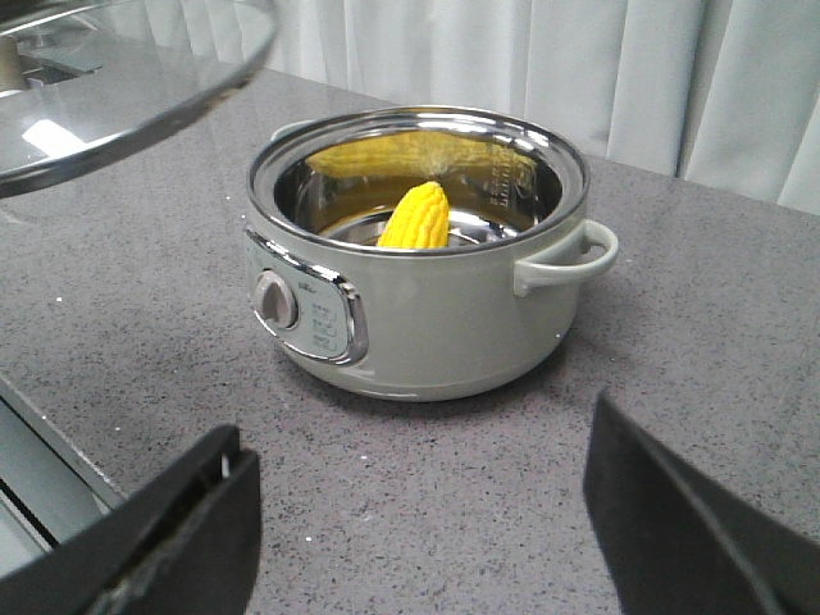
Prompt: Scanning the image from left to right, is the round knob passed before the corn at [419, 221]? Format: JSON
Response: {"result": "yes"}

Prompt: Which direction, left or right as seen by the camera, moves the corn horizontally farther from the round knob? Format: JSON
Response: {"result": "right"}

